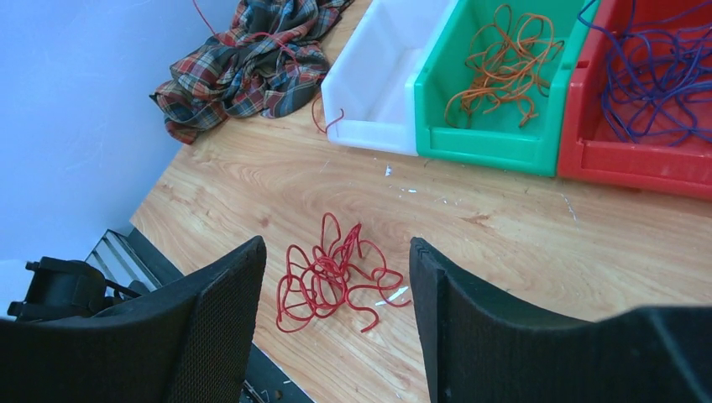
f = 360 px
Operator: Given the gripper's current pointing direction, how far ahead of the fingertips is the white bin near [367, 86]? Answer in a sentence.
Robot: It's 0.305 m.
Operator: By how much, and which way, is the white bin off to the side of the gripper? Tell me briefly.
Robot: Roughly 0.022 m to the right.
